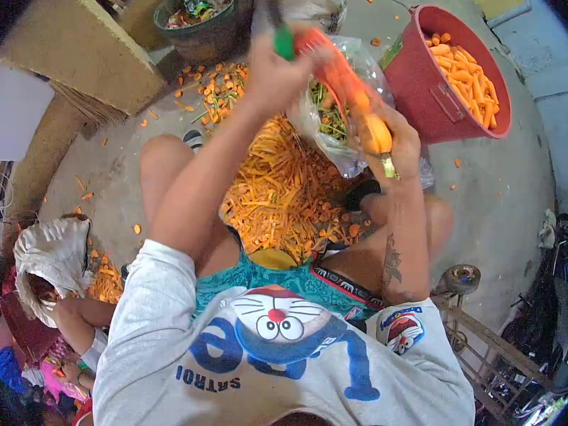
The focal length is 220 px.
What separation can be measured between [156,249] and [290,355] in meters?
0.212

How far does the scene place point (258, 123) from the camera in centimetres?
23.7

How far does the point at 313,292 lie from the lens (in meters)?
0.435

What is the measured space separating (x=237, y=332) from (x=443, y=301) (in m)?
1.069

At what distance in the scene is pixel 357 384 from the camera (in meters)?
0.171

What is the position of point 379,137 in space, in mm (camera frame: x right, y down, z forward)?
(109, -86, 222)

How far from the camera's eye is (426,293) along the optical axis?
28.9 cm

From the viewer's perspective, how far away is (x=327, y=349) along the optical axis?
223mm

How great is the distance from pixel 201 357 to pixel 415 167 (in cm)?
31.9

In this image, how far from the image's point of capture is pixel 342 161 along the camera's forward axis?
1.794ft

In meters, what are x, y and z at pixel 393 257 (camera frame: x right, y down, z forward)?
(0.174, 0.069, 0.310)

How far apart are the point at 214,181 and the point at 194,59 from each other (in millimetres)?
847

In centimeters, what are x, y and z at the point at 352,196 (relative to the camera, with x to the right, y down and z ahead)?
(27.4, -6.9, 85.0)

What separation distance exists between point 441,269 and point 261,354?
3.831 ft

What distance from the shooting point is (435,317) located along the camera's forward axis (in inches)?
10.34

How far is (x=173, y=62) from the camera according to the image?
2.324 feet

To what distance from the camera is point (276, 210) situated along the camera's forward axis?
2.695 feet

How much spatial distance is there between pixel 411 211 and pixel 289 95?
21.7 centimetres
